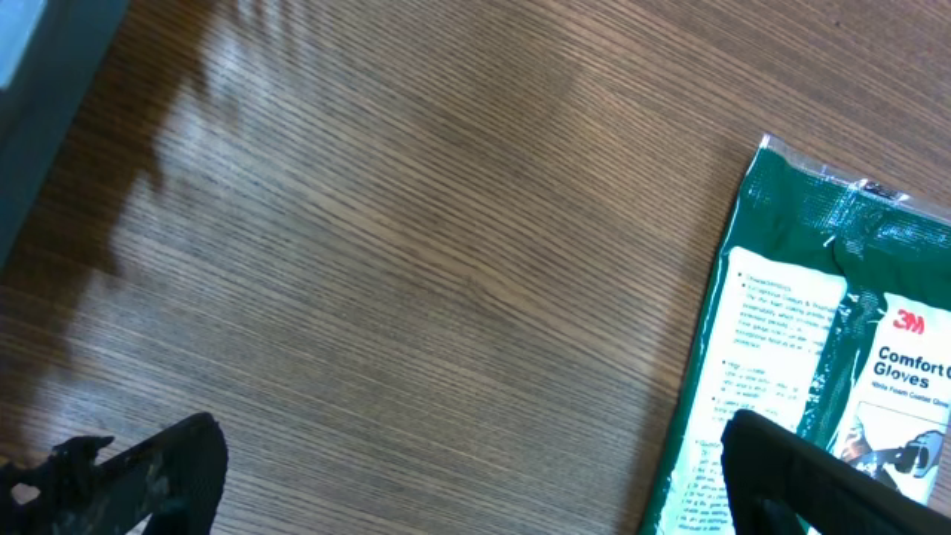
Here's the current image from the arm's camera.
Is the gap between the fingertips and the green package smaller than 4 in? Yes or no? Answer: No
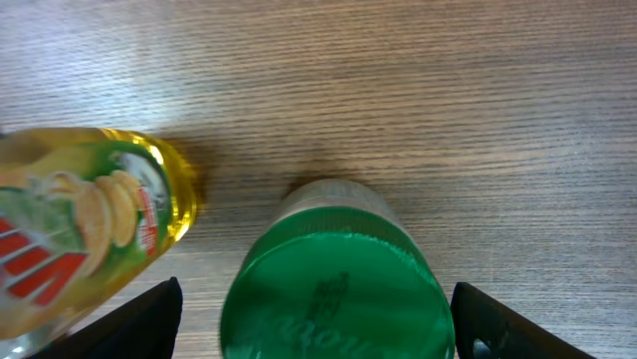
Is the gap between the fingertips and the green-lidded jar smaller than 1.3 in? Yes or no? Answer: Yes
